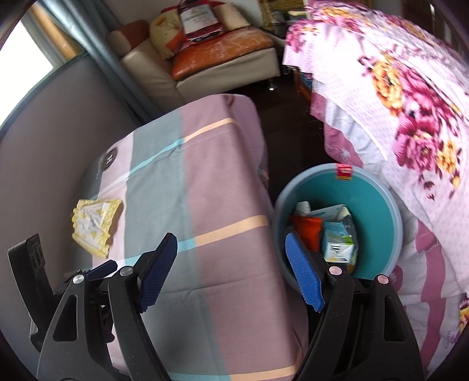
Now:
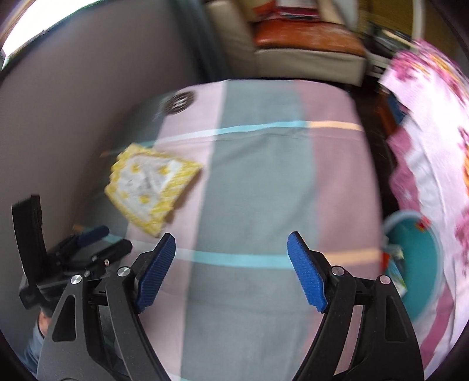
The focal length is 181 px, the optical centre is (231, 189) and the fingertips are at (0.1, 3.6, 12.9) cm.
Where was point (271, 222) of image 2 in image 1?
[161, 223]
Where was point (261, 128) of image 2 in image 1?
[153, 158]
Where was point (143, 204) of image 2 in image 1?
[94, 238]
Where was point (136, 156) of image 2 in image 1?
[83, 207]
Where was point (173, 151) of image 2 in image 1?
[106, 197]
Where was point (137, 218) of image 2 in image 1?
[93, 249]
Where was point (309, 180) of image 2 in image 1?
[182, 183]
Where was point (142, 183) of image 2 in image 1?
[90, 224]
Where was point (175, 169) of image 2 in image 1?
[106, 208]
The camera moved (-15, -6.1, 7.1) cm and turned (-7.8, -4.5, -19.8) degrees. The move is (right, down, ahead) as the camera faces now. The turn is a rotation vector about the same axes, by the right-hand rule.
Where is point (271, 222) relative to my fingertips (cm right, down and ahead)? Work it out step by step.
In image 1: (161, 223)
Lens distortion: too large to triangulate
Depth ≈ 21.9 cm
Right of the camera ≈ 4.9 cm
Down from the camera ≈ 4.2 cm
From the fingertips = (right, down, depth) - fingertips = (4.9, 4.2, 21.9) - (0.1, 3.6, 12.9) = (4.8, 0.6, 9.0) cm
Between the fingers? no
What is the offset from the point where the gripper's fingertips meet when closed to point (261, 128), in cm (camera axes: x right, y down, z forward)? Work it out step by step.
In image 1: (153, 158)
Lens distortion: too large to triangulate
Depth ≈ 28.5 cm
Right of the camera ≈ 4.9 cm
Down from the camera ≈ -10.1 cm
From the fingertips = (right, down, depth) - fingertips = (4.9, -10.1, 28.5) - (0.1, 3.6, 12.9) = (4.8, -13.7, 15.6) cm
Between the fingers? no
